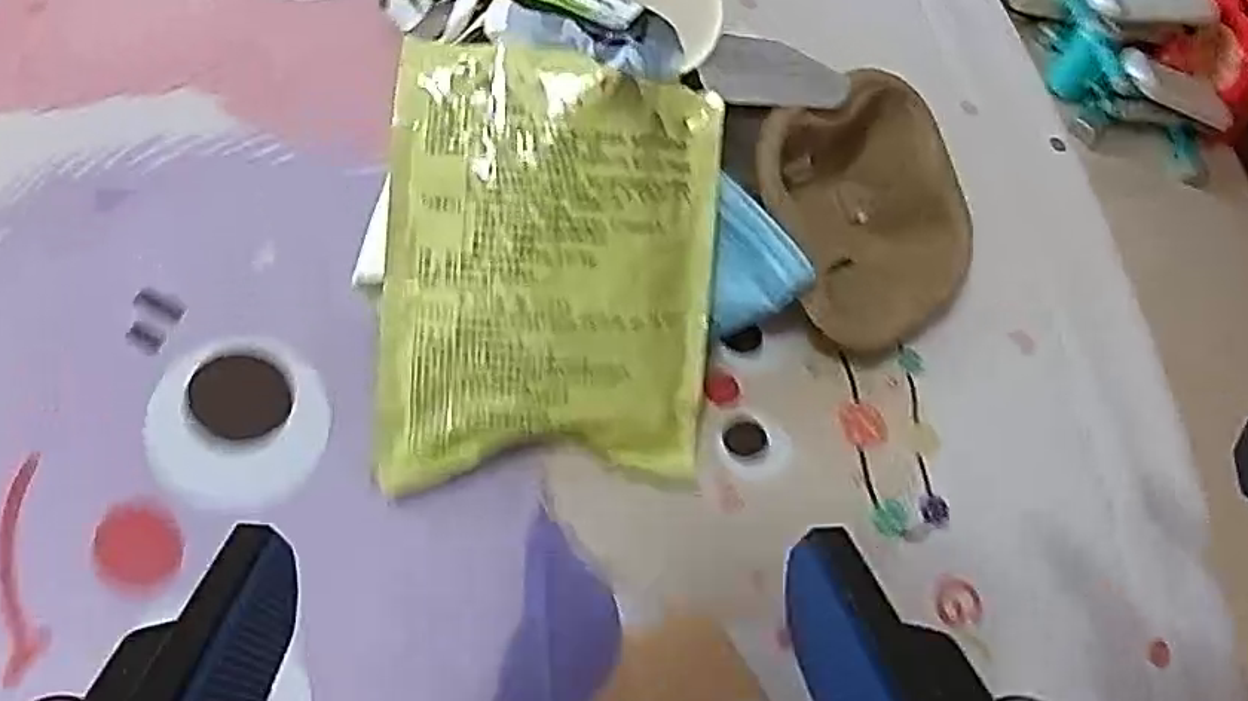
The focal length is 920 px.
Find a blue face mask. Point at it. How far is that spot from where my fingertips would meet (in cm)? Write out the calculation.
Where the fingertips would meet: pixel (551, 554), depth ≈ 13.1 cm
Blue face mask: pixel (762, 266), depth ≈ 38.3 cm
Ahead = object depth − fingertip depth = 38.3 − 13.1 = 25.2 cm
Right of the fingertips ≈ 9.0 cm
Down from the fingertips ≈ -5.6 cm
Distance = √(ahead² + right² + down²) = √(25.2² + 9.0² + (-5.6)²) = 27.3 cm
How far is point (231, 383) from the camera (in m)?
0.366
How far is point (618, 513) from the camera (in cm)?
35.8
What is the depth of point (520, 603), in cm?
33.2
